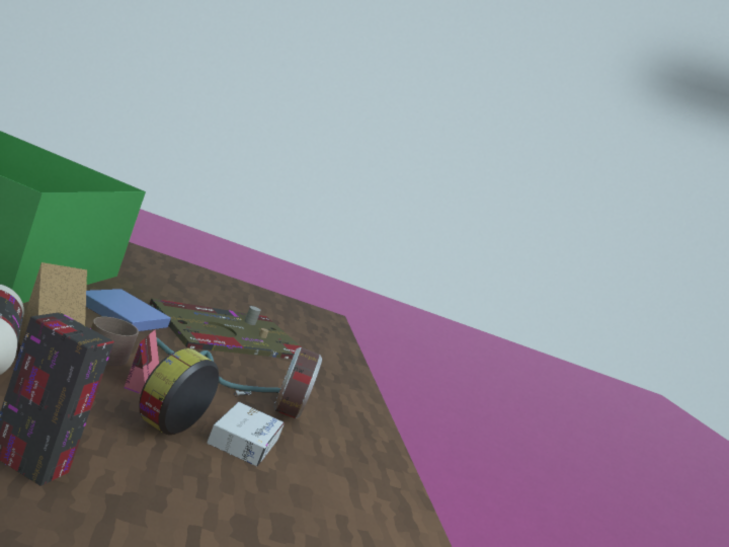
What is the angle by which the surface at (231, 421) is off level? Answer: 0°
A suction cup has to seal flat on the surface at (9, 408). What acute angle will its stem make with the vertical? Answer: 90°
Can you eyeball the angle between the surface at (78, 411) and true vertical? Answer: 0°
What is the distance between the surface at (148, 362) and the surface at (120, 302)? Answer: 22.0 centimeters
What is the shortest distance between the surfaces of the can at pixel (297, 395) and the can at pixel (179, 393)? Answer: 9.8 centimeters
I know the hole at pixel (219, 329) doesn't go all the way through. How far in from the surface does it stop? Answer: 0.4 centimeters
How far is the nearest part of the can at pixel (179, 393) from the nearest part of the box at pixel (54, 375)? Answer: 9.5 centimeters
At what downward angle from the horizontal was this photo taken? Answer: 9°
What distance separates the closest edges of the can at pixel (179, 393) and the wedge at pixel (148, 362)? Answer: 4.2 centimeters
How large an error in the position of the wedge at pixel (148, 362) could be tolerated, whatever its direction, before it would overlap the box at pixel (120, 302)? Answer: 11.6 centimeters
